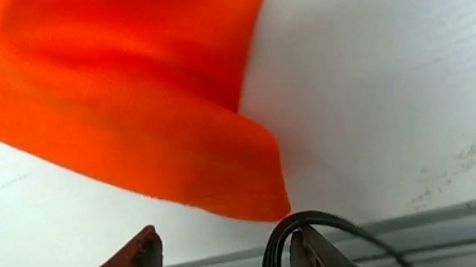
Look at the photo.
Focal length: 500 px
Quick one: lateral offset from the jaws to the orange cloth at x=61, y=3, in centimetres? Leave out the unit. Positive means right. -4.4
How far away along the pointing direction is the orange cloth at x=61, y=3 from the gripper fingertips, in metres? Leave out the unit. 0.041
